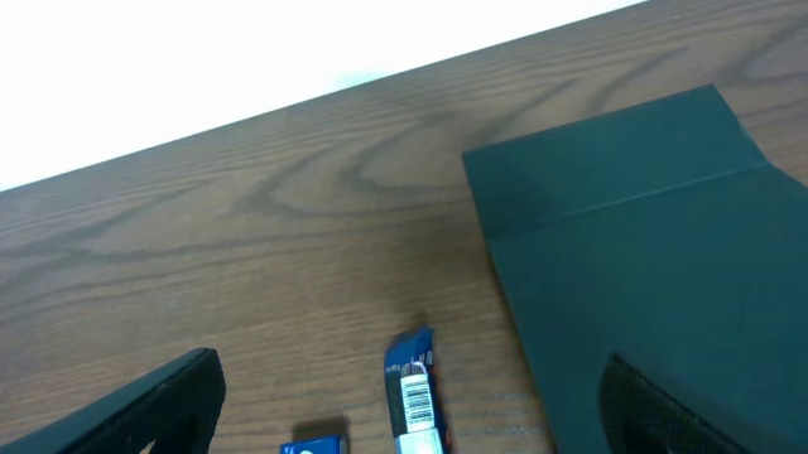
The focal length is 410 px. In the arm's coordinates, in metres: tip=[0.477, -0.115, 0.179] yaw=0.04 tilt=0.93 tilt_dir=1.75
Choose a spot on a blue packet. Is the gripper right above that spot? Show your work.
Blue packet: pixel (410, 385)
Going straight down, the gripper lands at: (460, 410)
Gap right in the picture ~ -0.026 m
Gap up in the picture ~ 0.013 m
Picture right, in the arm's axes = (cos(yaw), sin(yaw)) = (cos(0.04), sin(0.04)) = (0.999, 0.040)
Picture up, in the arm's axes = (-sin(yaw), cos(yaw)) = (-0.040, 0.999)
Move = gap right * picture right + gap up * picture up = -0.026 * (0.999, 0.040) + 0.013 * (-0.040, 0.999) = (-0.026, 0.012) m
New position = tip + move = (0.477, -0.115) + (-0.026, 0.012) = (0.451, -0.103) m
Length of the move = sqrt((-0.026)**2 + 0.012**2) = 0.029 m
Lined up (within 0.02 m)? 0.029 >= 0.02, so no
